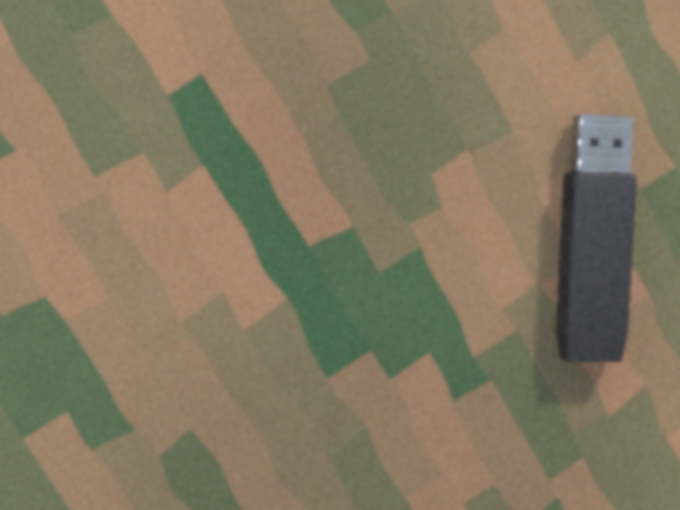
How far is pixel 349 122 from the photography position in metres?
0.23

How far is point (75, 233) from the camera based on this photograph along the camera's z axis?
8.79 inches

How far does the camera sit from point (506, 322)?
24.2cm

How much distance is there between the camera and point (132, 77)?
0.733 feet

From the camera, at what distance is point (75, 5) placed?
0.22 metres

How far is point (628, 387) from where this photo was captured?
24.9cm

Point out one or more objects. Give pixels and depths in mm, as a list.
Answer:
- USB stick (596, 241): 237 mm

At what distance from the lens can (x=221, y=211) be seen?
0.750 feet

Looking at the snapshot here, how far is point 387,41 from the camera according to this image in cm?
23.3

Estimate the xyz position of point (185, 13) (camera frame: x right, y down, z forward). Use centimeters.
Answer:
(-3.0, -4.7, 22.4)
